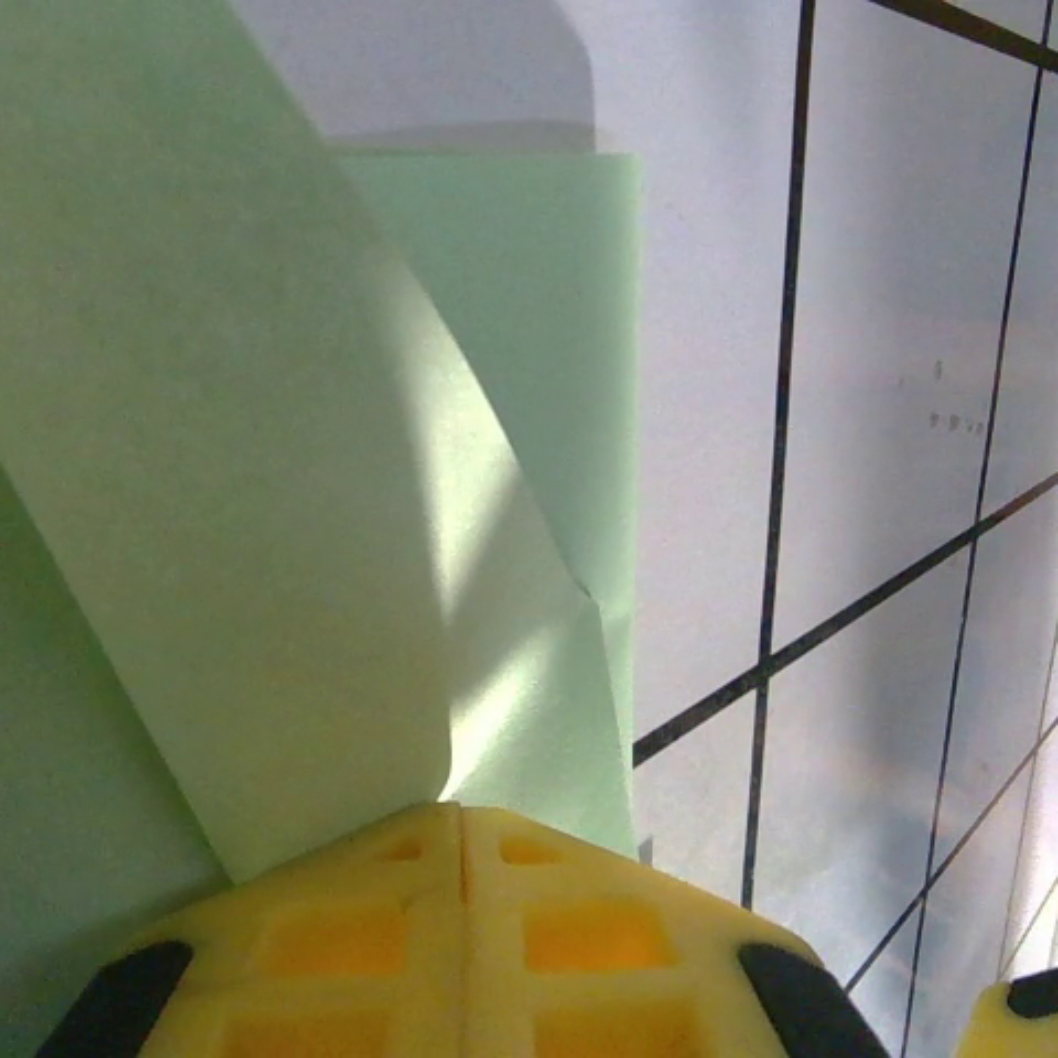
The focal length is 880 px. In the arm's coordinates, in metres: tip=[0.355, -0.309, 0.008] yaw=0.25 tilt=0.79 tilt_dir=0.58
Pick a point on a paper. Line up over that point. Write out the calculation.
Paper: at (243, 428)
Spot straight below the gripper: (442, 847)
Offset right in the image ≈ -0.024 m
Offset up in the image ≈ 0.047 m
Image right, in the arm's axes = (cos(yaw), sin(yaw)) = (cos(0.25), sin(0.25)) = (0.969, 0.247)
Image up, in the arm's axes = (-sin(yaw), cos(yaw)) = (-0.247, 0.969)
Move = offset right × image right + offset up × image up = -0.024 × (0.969, 0.247) + 0.047 × (-0.247, 0.969) = (-0.035, 0.040) m
Target = tip + move = (0.355, -0.309) + (-0.035, 0.040) = (0.320, -0.269) m
Length of the move = √((-0.035)² + 0.040²) = 0.053 m
Already lined up (within 0.02 m)? 0.053 ≥ 0.02, so no
